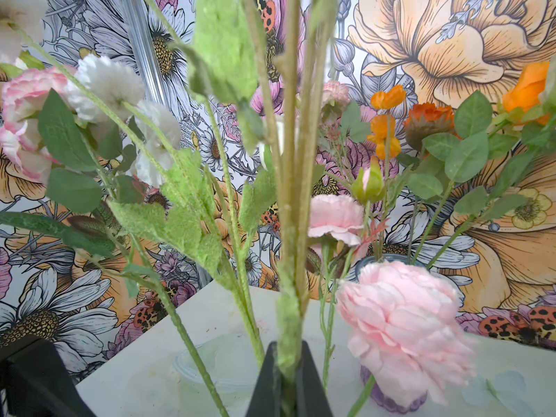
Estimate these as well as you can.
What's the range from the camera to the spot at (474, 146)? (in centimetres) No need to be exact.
It's about 29 cm away.
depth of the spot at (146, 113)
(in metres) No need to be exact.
About 0.21 m from the camera.
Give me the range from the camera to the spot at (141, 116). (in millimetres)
I'd estimate 206 mm.
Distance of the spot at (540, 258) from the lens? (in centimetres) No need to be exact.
Depth: 38 cm.
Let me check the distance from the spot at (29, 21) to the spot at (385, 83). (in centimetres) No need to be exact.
Roughly 47 cm.
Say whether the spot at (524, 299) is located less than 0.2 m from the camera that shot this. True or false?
false
